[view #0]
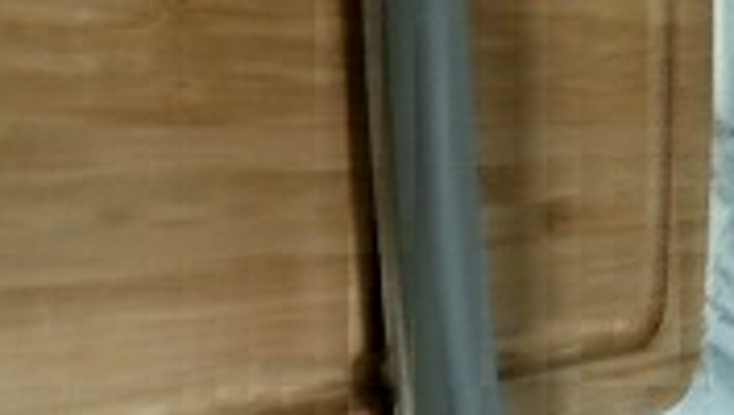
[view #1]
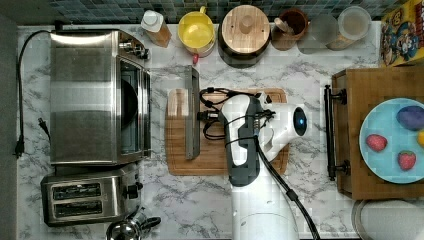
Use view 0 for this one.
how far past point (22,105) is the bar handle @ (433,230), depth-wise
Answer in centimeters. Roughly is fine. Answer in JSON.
{"answer_cm": 3}

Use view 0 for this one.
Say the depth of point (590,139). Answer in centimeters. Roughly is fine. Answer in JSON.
{"answer_cm": 26}

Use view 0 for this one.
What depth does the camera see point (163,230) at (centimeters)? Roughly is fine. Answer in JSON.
{"answer_cm": 19}

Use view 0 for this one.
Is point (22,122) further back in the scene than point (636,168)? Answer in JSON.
{"answer": false}

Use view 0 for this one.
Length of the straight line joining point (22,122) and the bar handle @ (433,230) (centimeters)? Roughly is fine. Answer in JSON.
{"answer_cm": 7}

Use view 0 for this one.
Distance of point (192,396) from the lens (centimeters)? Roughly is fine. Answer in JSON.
{"answer_cm": 19}

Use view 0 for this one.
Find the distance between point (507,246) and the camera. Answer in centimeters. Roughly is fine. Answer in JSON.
{"answer_cm": 24}

